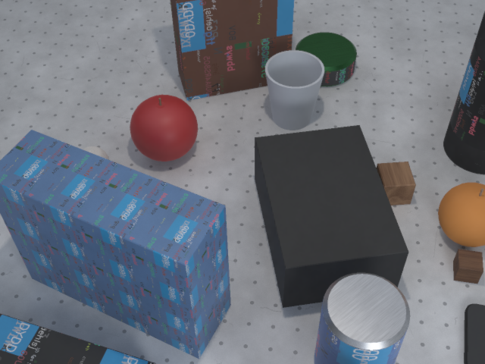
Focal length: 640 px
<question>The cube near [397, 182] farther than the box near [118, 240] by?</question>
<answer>20.0 centimetres</answer>
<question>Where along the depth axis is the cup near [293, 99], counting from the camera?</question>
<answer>78.8 centimetres</answer>
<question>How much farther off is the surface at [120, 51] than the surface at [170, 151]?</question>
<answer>18.7 centimetres</answer>
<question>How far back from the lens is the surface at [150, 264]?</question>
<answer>53.5 centimetres</answer>
